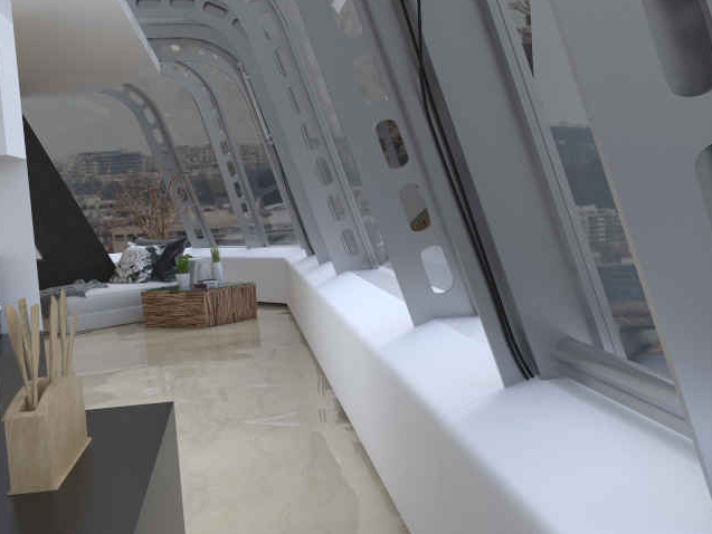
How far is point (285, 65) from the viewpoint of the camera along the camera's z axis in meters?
8.91

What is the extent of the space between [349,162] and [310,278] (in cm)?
167

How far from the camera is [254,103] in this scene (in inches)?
419

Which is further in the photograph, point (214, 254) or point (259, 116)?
point (214, 254)

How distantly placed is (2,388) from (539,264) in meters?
1.75

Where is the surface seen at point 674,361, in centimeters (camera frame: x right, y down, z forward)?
(51, 15, 155)

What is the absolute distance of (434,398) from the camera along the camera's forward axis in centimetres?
313

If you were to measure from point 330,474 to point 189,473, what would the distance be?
73 centimetres

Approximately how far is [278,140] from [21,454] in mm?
7838

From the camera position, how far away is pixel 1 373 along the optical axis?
3242 mm

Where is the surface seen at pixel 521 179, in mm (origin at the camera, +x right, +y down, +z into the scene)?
(471, -250, 2800)

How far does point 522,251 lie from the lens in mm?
2812

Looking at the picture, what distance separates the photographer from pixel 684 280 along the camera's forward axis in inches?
60.6

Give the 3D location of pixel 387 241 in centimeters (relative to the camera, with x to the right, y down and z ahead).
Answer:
(14, -11, 439)

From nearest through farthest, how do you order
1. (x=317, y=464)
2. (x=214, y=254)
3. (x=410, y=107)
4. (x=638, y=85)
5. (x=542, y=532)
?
(x=638, y=85), (x=542, y=532), (x=410, y=107), (x=317, y=464), (x=214, y=254)

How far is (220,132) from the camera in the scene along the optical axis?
13243 mm

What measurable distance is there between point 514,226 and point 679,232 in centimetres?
128

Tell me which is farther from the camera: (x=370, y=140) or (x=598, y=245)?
(x=370, y=140)

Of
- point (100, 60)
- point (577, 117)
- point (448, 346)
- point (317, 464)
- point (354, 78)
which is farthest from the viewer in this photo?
point (100, 60)

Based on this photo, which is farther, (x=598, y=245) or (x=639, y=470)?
(x=598, y=245)

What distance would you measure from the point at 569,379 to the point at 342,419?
3175mm

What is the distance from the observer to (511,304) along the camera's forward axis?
2.90 metres

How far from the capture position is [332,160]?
7809 millimetres
